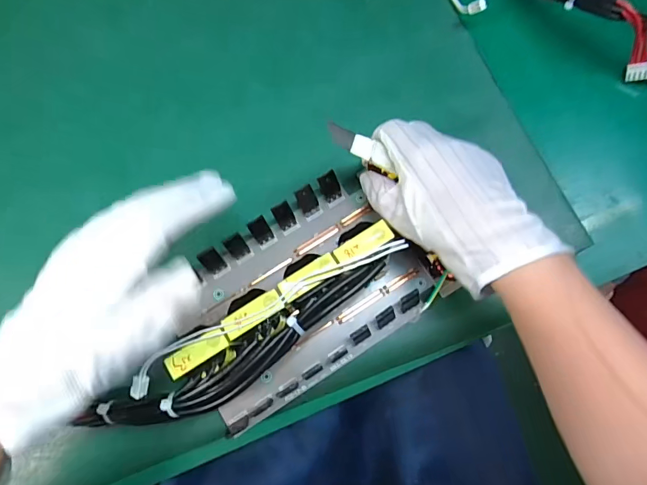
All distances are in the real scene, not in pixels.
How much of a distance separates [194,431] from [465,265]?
0.24m

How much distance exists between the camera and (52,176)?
384 mm

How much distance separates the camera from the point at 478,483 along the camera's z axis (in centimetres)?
40.5

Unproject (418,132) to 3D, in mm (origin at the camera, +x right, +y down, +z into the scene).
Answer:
(66, -77, 293)

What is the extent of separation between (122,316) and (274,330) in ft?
0.34

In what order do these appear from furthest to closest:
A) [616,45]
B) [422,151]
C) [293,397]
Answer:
1. [616,45]
2. [293,397]
3. [422,151]

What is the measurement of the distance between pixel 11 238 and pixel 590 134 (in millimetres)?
537

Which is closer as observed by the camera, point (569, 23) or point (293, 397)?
point (293, 397)

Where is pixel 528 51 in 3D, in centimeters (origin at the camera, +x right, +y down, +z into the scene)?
(19.2, -17.9, 39.3)

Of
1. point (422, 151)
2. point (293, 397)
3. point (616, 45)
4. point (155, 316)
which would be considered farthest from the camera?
point (616, 45)

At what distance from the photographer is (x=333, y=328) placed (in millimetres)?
342

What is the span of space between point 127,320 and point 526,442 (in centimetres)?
38.8

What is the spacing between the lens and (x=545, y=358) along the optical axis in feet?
0.86

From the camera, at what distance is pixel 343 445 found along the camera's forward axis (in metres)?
0.40

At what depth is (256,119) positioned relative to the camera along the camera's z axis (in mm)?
392

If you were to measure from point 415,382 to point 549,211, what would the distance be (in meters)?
0.19

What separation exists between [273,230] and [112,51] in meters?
0.23

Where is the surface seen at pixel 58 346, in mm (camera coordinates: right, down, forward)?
(-140, 55, 221)

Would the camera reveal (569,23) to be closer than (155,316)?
No

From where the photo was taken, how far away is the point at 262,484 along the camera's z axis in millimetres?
390

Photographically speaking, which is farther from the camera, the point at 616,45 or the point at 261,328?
the point at 616,45

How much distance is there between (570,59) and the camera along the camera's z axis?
0.39 meters

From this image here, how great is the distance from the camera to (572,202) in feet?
1.20
